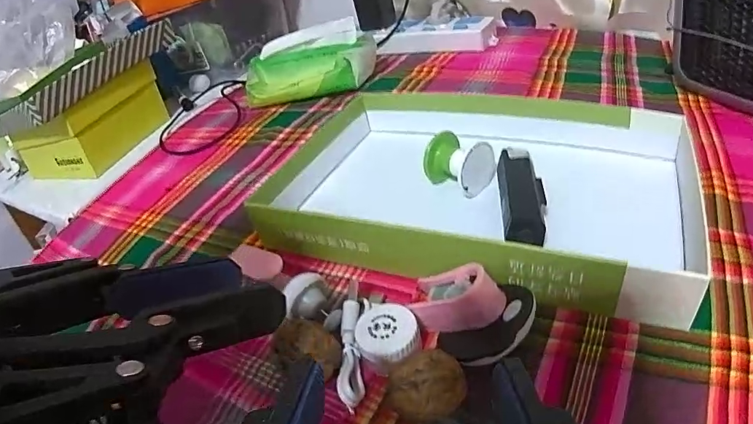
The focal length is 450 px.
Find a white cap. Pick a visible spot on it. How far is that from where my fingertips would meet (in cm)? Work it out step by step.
Where the fingertips would meet: pixel (409, 380), depth: about 12.9 cm
White cap: pixel (388, 339), depth: about 18.5 cm
Forward = object depth - fingertip depth = 18.5 - 12.9 = 5.6 cm
Right of the fingertips: about -0.8 cm
Down from the fingertips: about -0.2 cm
Total distance = sqrt(forward^2 + right^2 + down^2) = sqrt(5.6^2 + (-0.8)^2 + (-0.2)^2) = 5.7 cm
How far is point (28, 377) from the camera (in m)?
0.077
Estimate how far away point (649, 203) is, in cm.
24.1
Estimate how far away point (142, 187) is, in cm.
39.2
